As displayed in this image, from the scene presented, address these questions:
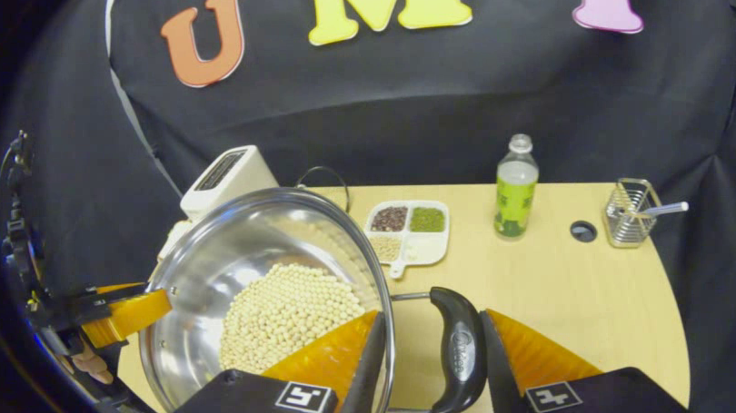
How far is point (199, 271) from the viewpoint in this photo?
25.9 cm

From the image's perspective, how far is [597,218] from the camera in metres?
0.446

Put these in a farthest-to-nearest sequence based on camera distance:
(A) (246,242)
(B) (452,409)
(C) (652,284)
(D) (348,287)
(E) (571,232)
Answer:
1. (E) (571,232)
2. (C) (652,284)
3. (A) (246,242)
4. (D) (348,287)
5. (B) (452,409)

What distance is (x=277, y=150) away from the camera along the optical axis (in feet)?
2.675

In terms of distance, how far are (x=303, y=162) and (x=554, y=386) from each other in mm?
834

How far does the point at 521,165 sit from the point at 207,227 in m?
0.406

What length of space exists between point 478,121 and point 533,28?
284 mm

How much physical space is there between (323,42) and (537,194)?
0.624m

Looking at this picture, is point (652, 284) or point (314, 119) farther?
point (314, 119)

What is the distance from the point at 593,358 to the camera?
26.6 cm

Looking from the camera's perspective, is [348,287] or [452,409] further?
[348,287]

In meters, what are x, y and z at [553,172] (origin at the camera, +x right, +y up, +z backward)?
(0.480, 0.101, -0.648)

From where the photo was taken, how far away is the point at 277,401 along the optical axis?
6.5 cm

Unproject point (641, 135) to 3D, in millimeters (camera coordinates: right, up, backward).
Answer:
(678, 210, -477)

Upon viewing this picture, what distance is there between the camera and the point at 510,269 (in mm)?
437

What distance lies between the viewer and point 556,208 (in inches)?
19.65

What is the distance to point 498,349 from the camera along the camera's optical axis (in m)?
0.098

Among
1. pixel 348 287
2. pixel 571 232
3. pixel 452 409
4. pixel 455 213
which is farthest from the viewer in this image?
pixel 455 213

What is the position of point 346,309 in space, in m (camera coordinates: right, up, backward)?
(-0.019, -0.088, -0.208)

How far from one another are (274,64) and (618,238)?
2.821ft

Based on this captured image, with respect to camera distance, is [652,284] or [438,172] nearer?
[652,284]

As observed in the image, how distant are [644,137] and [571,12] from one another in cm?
41.5

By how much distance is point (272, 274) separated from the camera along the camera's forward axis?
25.9 cm
